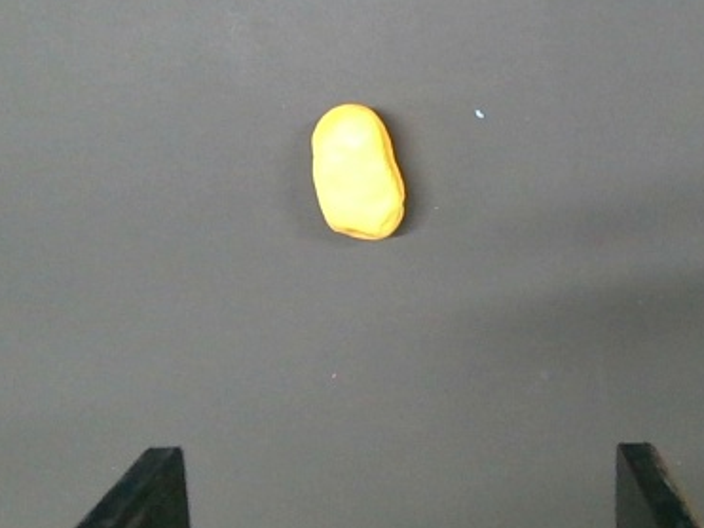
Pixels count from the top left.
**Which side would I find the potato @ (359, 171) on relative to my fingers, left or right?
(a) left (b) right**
a

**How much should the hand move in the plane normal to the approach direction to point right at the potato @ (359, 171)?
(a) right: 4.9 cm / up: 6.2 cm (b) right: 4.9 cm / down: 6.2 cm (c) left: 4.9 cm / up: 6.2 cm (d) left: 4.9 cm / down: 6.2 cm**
c

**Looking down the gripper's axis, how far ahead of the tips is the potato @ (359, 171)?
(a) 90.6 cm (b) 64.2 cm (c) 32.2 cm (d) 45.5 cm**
c

